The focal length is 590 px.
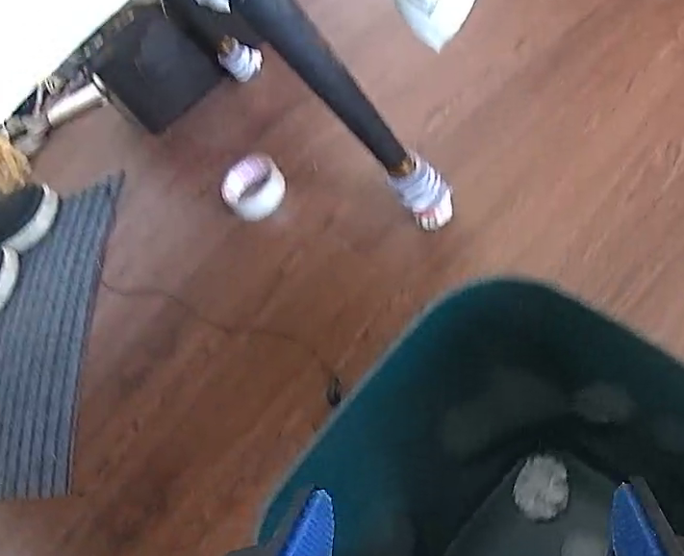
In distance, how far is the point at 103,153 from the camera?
1.10 m

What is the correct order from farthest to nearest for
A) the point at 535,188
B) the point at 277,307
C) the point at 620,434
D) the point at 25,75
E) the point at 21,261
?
the point at 21,261, the point at 277,307, the point at 535,188, the point at 620,434, the point at 25,75

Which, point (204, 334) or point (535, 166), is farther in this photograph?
point (204, 334)

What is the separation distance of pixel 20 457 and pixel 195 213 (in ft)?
1.53

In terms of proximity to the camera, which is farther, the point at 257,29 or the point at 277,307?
the point at 277,307

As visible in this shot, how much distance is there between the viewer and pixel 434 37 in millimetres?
400

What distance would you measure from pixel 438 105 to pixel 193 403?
50.8cm

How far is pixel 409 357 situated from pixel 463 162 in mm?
468

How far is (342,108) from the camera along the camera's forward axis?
54.9 cm

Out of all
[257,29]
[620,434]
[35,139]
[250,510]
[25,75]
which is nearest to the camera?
[25,75]

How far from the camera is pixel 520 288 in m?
0.29

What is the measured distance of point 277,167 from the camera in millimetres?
850

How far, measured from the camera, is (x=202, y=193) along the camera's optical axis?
892mm

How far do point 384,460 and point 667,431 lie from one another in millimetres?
170

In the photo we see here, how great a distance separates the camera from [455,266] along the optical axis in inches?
25.51

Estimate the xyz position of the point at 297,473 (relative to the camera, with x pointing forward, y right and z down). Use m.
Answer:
(0.289, -0.025, 0.098)

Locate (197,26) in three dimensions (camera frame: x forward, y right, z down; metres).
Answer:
(0.934, -0.263, -0.429)

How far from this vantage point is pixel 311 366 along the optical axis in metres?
0.66

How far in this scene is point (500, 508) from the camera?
48.5cm

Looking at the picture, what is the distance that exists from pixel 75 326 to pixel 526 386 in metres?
0.73

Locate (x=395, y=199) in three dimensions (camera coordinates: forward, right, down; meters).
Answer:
(0.731, 0.065, -0.098)

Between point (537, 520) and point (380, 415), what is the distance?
0.25m

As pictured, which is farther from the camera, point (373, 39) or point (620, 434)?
point (373, 39)
